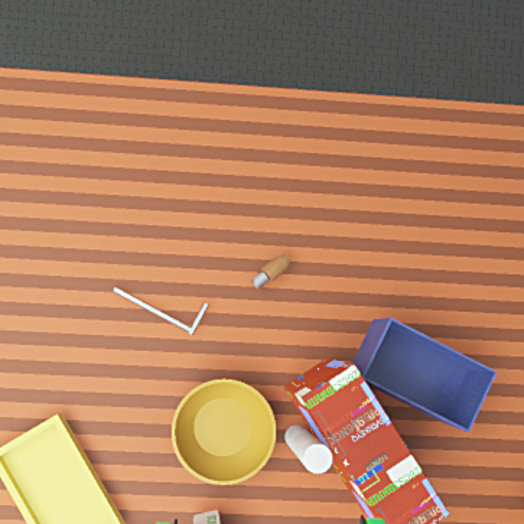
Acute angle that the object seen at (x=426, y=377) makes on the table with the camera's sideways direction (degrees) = 26
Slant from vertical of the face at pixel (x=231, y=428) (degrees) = 90
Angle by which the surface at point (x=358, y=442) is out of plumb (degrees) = 90
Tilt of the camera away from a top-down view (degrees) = 11
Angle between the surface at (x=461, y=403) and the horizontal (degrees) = 89
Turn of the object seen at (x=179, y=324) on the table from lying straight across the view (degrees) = 28
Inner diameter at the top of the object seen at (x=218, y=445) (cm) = 7.8
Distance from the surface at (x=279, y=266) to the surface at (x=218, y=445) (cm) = 15.8
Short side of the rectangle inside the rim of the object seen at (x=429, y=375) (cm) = 5.0
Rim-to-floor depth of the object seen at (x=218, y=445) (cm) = 2.2
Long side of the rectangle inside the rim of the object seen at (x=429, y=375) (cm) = 9.2
